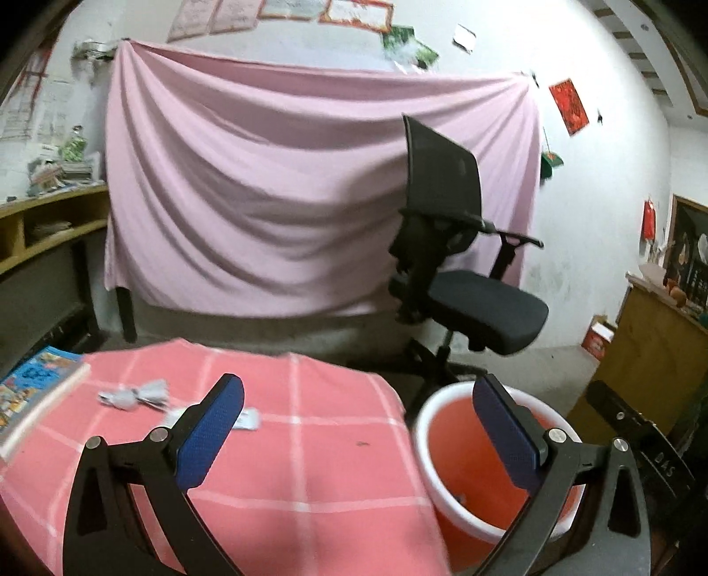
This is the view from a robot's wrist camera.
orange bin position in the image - x=460, y=461
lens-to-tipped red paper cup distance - tipped red paper cup not visible
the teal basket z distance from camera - not in frame
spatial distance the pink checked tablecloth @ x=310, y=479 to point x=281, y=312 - 85 centimeters
